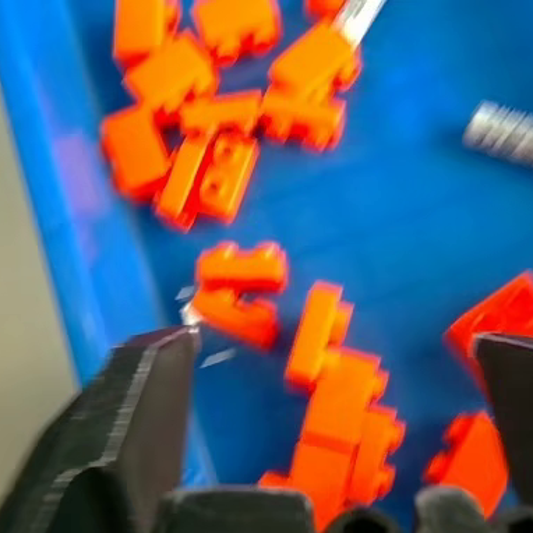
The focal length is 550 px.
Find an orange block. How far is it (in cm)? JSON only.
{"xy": [133, 145], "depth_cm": 19.8}
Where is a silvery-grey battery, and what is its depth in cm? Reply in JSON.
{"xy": [515, 136], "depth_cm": 19.9}
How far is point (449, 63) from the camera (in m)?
0.217
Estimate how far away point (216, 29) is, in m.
0.209
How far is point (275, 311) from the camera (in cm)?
19.6
